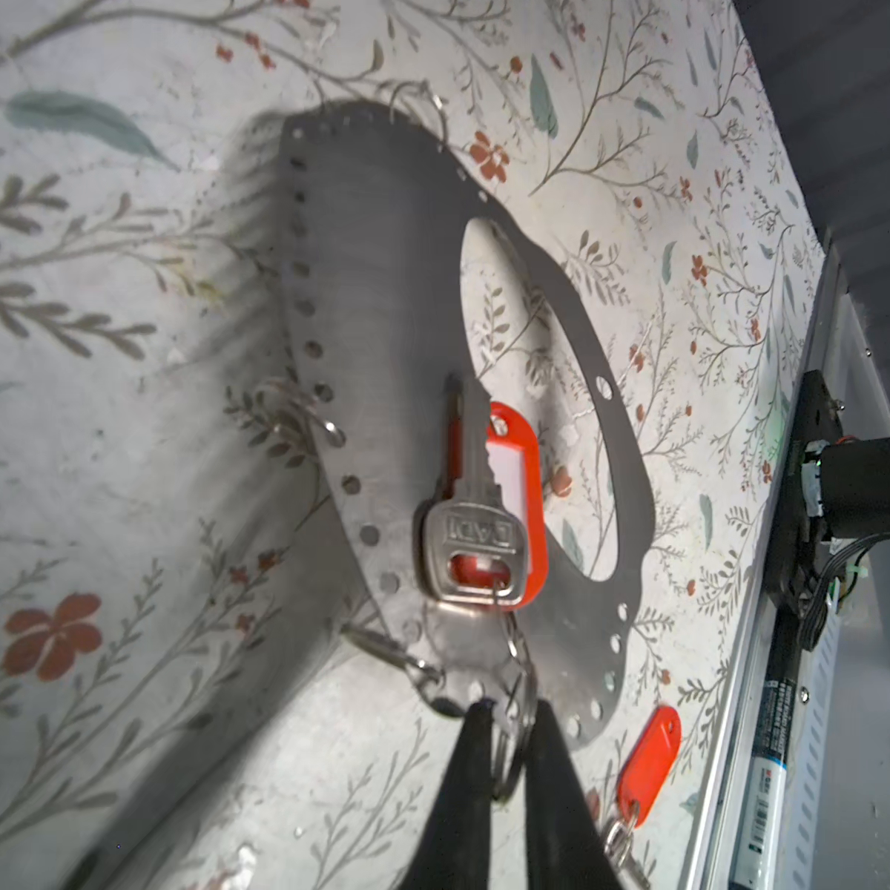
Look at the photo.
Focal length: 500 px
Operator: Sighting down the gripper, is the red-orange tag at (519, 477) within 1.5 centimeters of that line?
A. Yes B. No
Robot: B
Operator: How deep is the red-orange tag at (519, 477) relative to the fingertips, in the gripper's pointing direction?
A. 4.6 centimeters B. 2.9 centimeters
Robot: A
